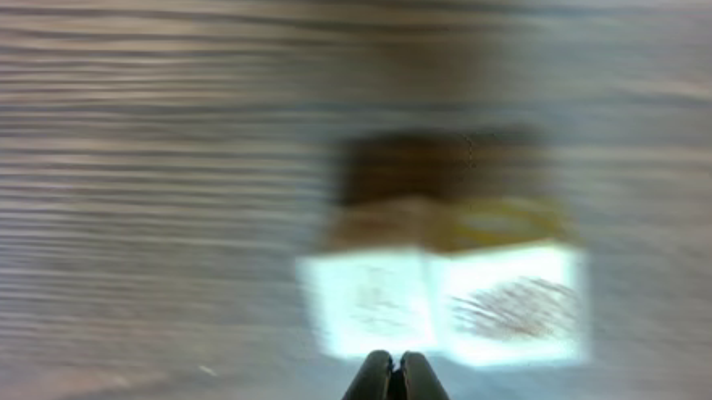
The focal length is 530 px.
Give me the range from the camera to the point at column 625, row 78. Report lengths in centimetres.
12.3 cm.
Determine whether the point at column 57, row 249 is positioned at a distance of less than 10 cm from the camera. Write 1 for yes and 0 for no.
0
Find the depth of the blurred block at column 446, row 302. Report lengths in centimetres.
11.8 cm.
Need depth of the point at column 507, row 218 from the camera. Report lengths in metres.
0.129 m.
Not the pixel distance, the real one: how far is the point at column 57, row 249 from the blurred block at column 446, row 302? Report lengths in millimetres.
125 mm.
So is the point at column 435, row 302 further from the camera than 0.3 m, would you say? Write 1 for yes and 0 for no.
0
